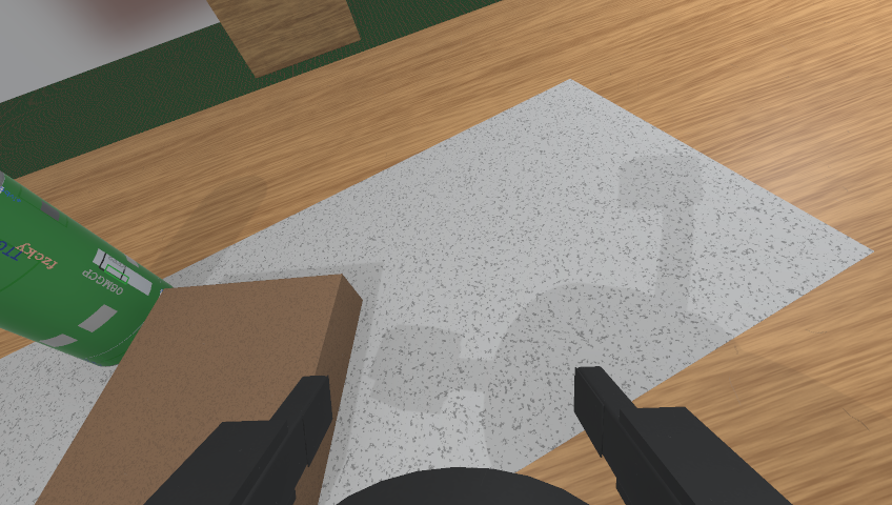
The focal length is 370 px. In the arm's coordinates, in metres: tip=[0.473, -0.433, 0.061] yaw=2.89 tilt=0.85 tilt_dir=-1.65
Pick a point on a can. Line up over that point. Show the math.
Can: at (67, 281)
Spot straight below the gripper: (463, 410)
Error right in the image: about -0.206 m
Error up in the image: about 0.068 m
Image right, in the arm's axes = (cos(yaw), sin(yaw)) = (cos(2.89), sin(2.89)) = (-0.969, 0.249)
Image up, in the arm's axes = (-sin(yaw), cos(yaw)) = (-0.249, -0.969)
Move = error right * image right + error up * image up = -0.206 * (-0.969, 0.249) + 0.068 * (-0.249, -0.969) = (0.183, -0.117) m
New position = tip + move = (0.473, -0.433) + (0.183, -0.117) = (0.656, -0.550) m
Distance to move = sqrt(0.183^2 + (-0.117)^2) = 0.217 m
Lined up to begin with (within 0.02 m)? 0.217 >= 0.02, so no
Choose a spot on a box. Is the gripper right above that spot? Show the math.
Box: at (208, 382)
Spot straight below the gripper: (463, 410)
Error right in the image: about -0.126 m
Error up in the image: about 0.015 m
Image right, in the arm's axes = (cos(yaw), sin(yaw)) = (cos(2.89), sin(2.89)) = (-0.969, 0.249)
Image up, in the arm's axes = (-sin(yaw), cos(yaw)) = (-0.249, -0.969)
Move = error right * image right + error up * image up = -0.126 * (-0.969, 0.249) + 0.015 * (-0.249, -0.969) = (0.118, -0.046) m
New position = tip + move = (0.473, -0.433) + (0.118, -0.046) = (0.591, -0.479) m
Distance to move = sqrt(0.118^2 + (-0.046)^2) = 0.127 m
Lined up (within 0.02 m)? 0.127 >= 0.02, so no
